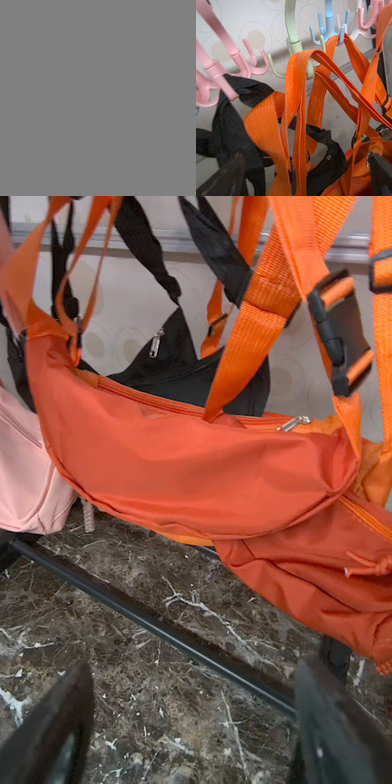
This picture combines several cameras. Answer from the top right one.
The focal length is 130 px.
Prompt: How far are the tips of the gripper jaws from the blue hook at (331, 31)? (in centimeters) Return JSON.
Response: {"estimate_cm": 16.0}

